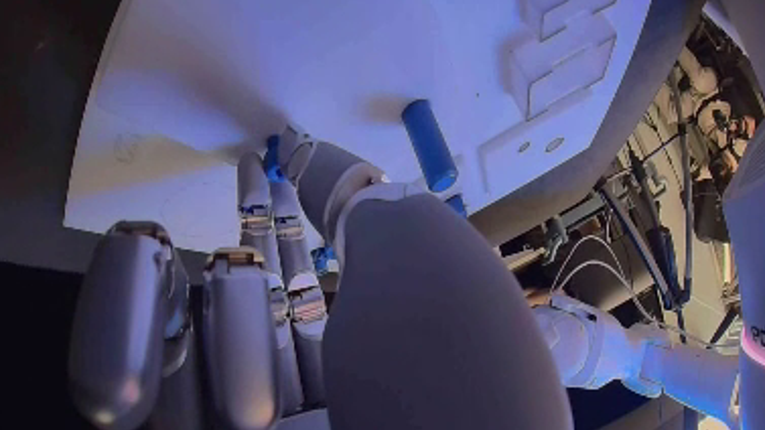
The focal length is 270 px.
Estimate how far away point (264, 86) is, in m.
0.110
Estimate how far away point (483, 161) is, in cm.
22.6
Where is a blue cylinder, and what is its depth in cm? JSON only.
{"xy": [439, 171], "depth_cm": 12.2}
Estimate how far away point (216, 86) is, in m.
0.101
